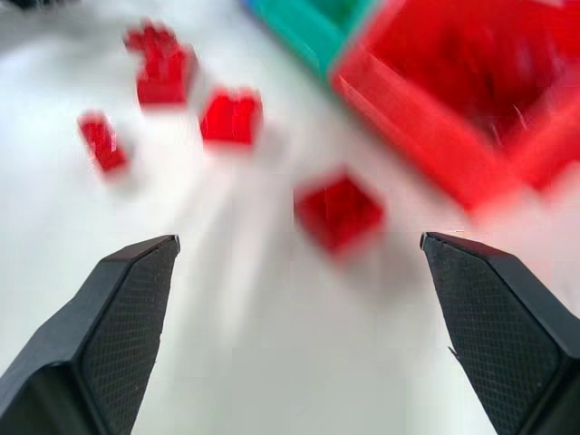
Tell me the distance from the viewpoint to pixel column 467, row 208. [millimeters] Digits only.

168

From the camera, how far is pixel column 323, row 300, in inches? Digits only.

6.3

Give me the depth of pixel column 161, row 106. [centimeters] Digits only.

25.6

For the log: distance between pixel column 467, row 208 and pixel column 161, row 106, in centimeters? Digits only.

20.9

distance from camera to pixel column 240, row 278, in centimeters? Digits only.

17.0

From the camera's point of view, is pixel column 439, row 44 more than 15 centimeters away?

yes

